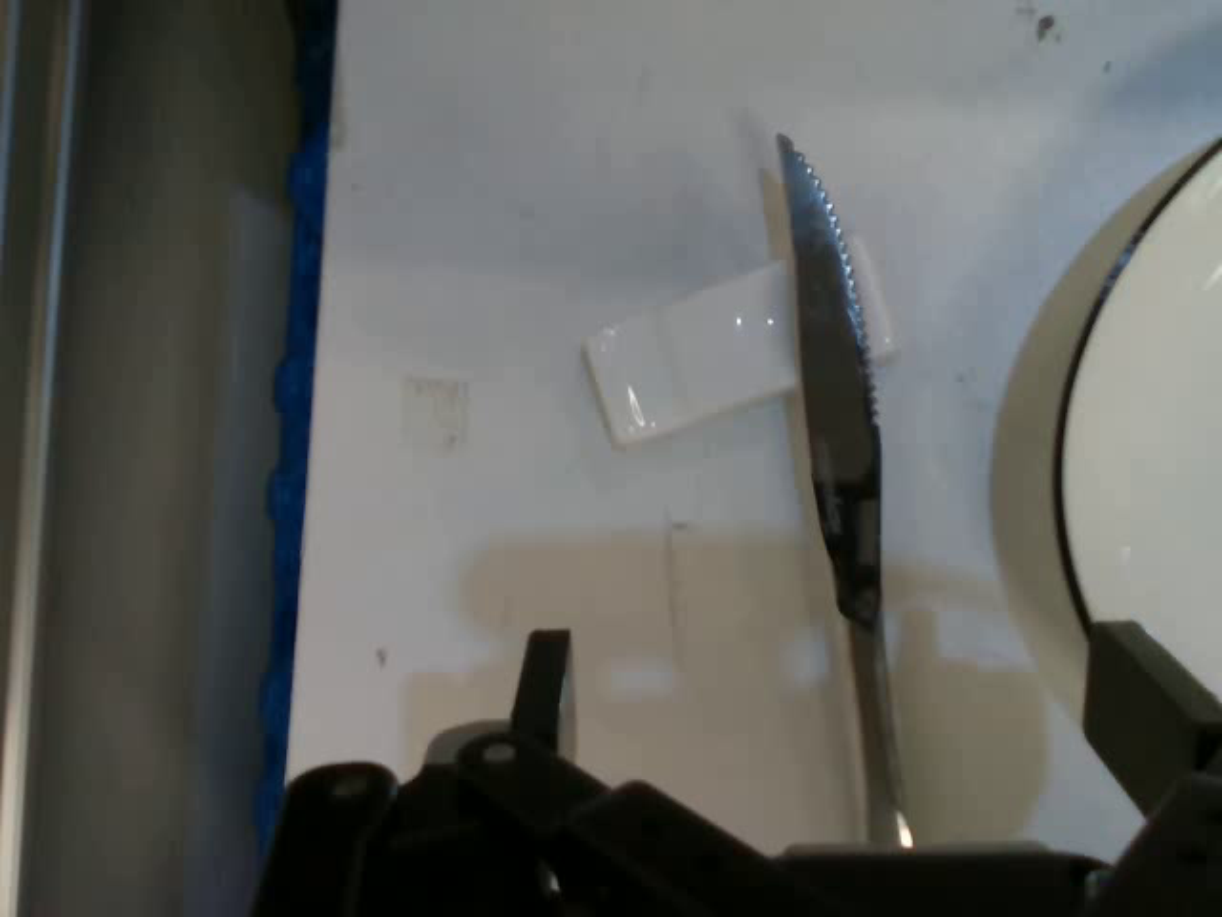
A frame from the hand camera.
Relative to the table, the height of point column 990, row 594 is 0.00 m.
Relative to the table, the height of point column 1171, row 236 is 0.03 m.
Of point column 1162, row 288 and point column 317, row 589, point column 1162, row 288 is higher.
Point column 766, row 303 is 0.02 m above the table.
